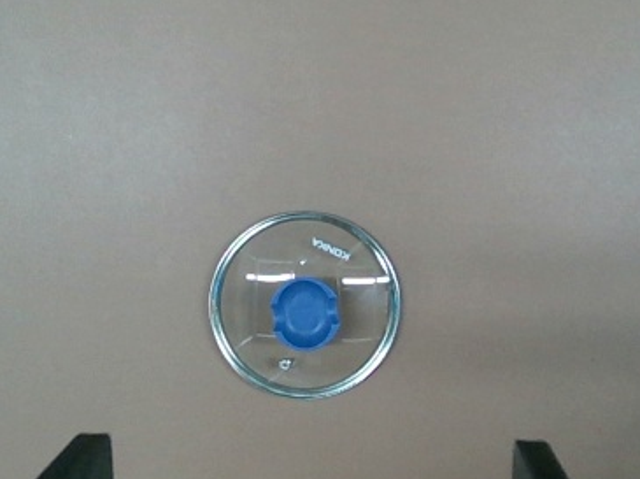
Grasp planning: width of the lid? Measure in cm. Round it. Just the number. 17
Estimate the distance from the camera to the lid. Measure in cm. Round it. Just the number. 57
